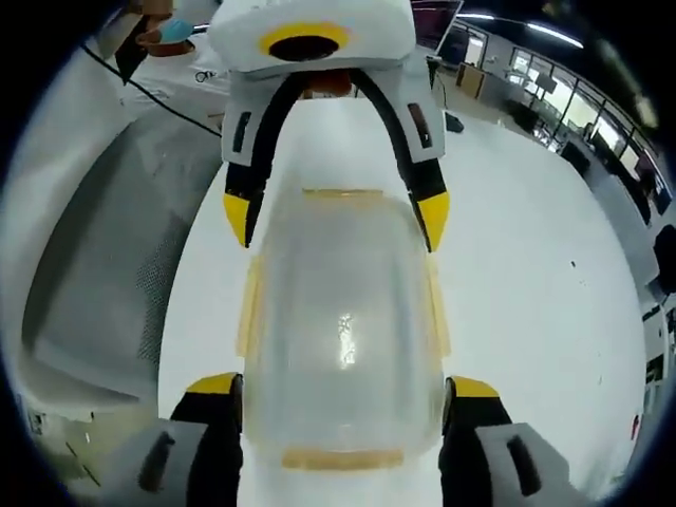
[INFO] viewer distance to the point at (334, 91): 11.2 centimetres
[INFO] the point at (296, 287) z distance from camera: 19.6 centimetres
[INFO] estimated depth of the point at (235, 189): 13.1 centimetres
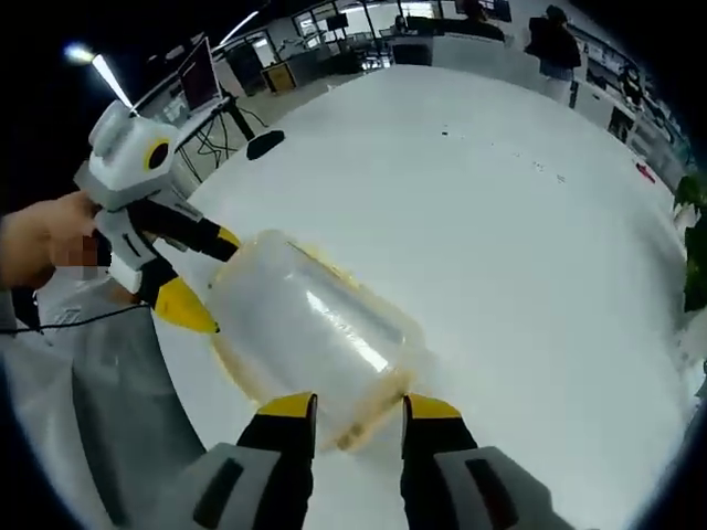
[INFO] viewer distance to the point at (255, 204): 35.4 centimetres
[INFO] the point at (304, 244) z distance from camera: 28.2 centimetres
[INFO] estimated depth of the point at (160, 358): 28.8 centimetres
